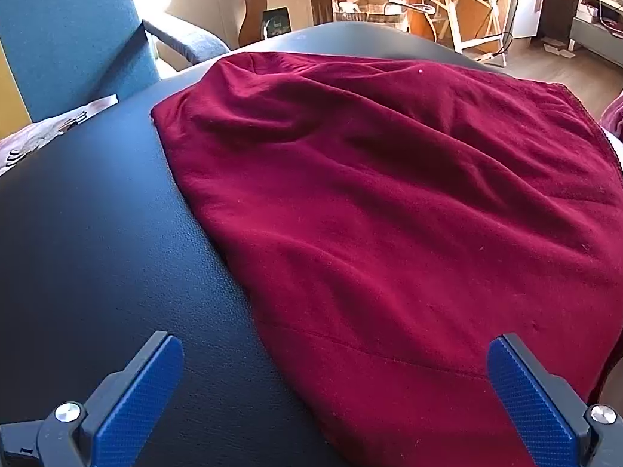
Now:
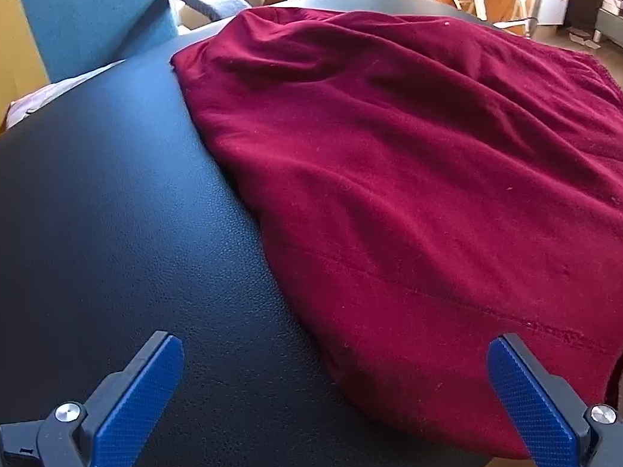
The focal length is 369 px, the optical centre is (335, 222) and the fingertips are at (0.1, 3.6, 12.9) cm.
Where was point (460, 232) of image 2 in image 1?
[435, 299]
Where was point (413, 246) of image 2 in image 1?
[391, 319]
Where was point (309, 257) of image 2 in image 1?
[297, 335]
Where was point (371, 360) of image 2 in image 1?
[359, 426]
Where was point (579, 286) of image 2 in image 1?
[549, 339]
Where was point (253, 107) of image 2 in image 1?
[234, 171]
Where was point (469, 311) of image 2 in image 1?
[445, 375]
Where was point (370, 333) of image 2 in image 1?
[356, 402]
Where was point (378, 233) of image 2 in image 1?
[359, 308]
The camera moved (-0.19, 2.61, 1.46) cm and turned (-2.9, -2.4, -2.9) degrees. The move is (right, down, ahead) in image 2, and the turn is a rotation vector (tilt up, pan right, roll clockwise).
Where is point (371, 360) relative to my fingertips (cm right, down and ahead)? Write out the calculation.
Same point in image 1: (359, 426)
Lens distortion: too large to triangulate
Estimated depth ~ 15.0 cm
Right of the camera ~ 1.6 cm
Down from the camera ~ 5.9 cm
Offset = (right, down, depth) - fingertips = (1.6, 5.9, 15.0) - (0.1, 3.6, 12.9) = (1.5, 2.3, 2.1) cm
Between the fingers? no
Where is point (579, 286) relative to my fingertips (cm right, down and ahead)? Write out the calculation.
Same point in image 1: (549, 339)
Lens distortion: too large to triangulate
Estimated depth ~ 16.0 cm
Right of the camera ~ 12.7 cm
Down from the camera ~ 3.4 cm
Offset = (right, down, depth) - fingertips = (12.7, 3.4, 16.0) - (0.1, 3.6, 12.9) = (12.6, -0.2, 3.1) cm
Between the fingers? no
